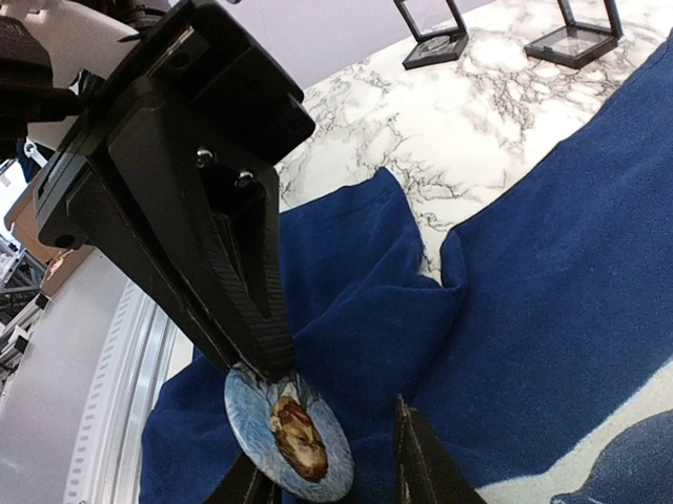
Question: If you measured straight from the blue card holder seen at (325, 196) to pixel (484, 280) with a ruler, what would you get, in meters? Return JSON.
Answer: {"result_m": null}

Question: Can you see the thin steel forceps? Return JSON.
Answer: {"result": false}

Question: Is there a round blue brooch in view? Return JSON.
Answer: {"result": true}

